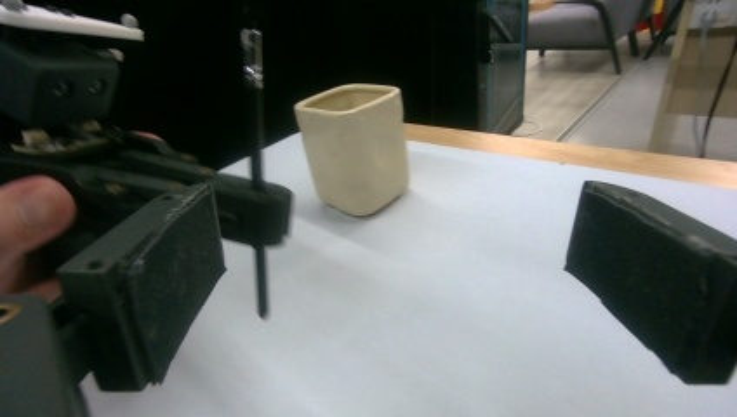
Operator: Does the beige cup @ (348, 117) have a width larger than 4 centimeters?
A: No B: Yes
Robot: B
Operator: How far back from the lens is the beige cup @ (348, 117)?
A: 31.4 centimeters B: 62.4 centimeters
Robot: A
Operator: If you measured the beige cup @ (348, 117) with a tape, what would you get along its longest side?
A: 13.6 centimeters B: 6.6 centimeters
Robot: A
